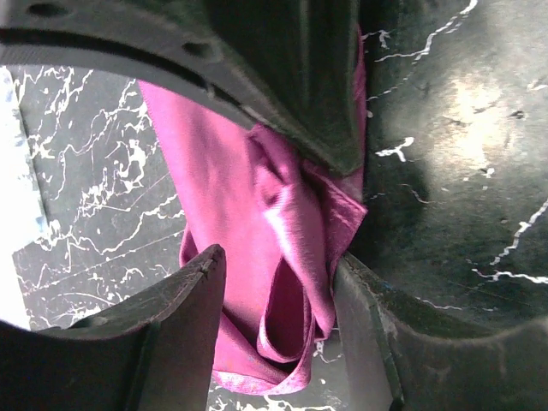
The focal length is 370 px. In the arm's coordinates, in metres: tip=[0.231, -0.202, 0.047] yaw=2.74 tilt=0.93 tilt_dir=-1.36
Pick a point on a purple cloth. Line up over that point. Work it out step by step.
Purple cloth: pixel (281, 274)
Spot straight below the gripper: (326, 235)
Offset right in the picture ≈ -0.014 m
Offset up in the picture ≈ -0.017 m
Picture right, in the arm's axes = (cos(yaw), sin(yaw)) = (cos(2.74), sin(2.74)) = (-0.920, 0.391)
Picture up, in the arm's axes = (-sin(yaw), cos(yaw)) = (-0.391, -0.920)
Move = offset right × picture right + offset up × picture up = -0.014 × (-0.920, 0.391) + (-0.017) × (-0.391, -0.920) = (0.020, 0.010) m
New position = tip + move = (0.231, -0.202) + (0.020, 0.010) = (0.251, -0.192) m
Length of the move = √(0.020² + 0.010²) = 0.022 m
Lined up to begin with (within 0.02 m)? 0.022 ≥ 0.02, so no
